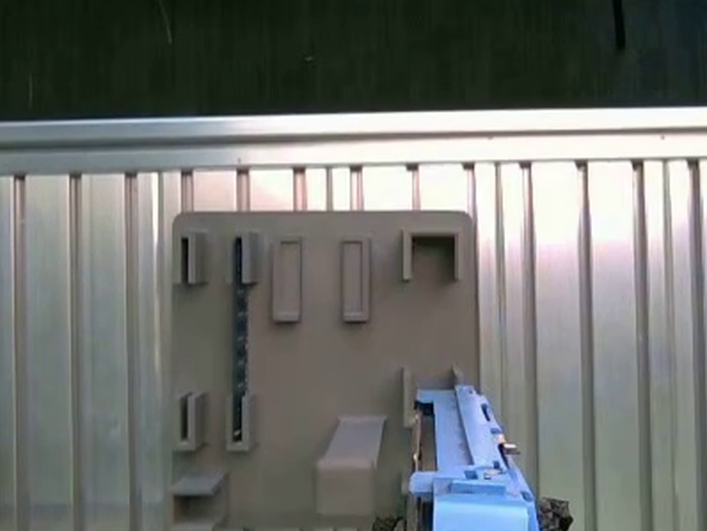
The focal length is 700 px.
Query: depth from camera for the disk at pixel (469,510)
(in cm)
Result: 12.7
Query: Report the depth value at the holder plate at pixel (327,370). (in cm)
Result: 48.6
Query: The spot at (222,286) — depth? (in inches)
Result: 19.3
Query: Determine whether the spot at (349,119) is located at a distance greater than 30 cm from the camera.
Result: yes
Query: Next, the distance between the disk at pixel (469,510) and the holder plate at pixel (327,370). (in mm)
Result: 362
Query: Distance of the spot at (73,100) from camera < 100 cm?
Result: no
